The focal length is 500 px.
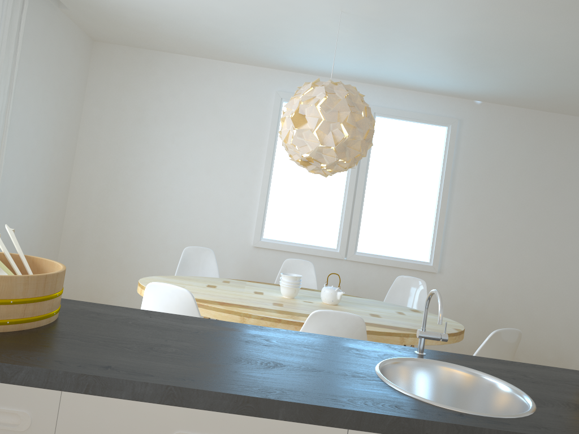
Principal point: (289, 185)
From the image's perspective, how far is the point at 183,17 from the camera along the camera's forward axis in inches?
156

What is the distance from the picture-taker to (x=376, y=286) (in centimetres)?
505

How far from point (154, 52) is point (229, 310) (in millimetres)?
3203

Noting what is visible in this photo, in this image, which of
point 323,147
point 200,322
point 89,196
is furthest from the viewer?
point 89,196

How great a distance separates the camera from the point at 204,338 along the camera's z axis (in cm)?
141

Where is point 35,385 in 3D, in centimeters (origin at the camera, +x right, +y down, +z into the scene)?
(-52, 41, 103)

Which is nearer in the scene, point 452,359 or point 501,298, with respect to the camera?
point 452,359

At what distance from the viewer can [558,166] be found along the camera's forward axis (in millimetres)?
5167

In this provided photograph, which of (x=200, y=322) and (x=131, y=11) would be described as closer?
(x=200, y=322)

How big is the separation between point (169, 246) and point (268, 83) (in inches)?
75.3

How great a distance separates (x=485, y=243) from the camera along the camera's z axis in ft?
16.8

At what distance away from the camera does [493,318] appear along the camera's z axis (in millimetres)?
5088

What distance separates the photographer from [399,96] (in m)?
5.13

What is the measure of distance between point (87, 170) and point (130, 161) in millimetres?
433

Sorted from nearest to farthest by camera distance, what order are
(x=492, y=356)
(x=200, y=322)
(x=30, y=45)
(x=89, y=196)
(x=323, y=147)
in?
(x=200, y=322) < (x=492, y=356) < (x=323, y=147) < (x=30, y=45) < (x=89, y=196)

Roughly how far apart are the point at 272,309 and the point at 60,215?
2871 mm

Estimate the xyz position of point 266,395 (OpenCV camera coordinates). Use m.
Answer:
(-0.05, 0.45, 1.06)

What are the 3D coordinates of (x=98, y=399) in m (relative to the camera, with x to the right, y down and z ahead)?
(-0.39, 0.44, 1.03)

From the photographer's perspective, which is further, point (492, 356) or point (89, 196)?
point (89, 196)

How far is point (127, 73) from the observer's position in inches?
198

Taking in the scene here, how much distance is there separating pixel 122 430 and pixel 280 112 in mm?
4211

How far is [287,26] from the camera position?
381 cm

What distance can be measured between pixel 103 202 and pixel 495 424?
14.9ft
